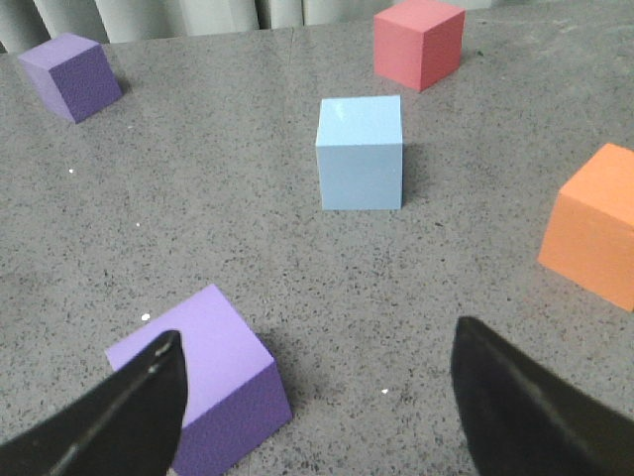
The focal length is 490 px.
Suppose wrapping paper unrolled sideways across the frame reached the purple cube @ 239,404 first and the red cube @ 417,32 second. Which edge, right or left, did it start at?
left

Which side of the red cube @ 417,32 would you tap to send it toward the middle of the picture, right or left?
right

If y coordinates were measured upward from the bottom edge of the photo, which of the purple cube @ 239,404 or the red cube @ 417,32 would have the larger y?
the red cube

After exchanging the positions of the red cube @ 417,32 and the purple cube @ 239,404, would the camera see the purple cube @ 239,404 as the more distant of the two?
yes

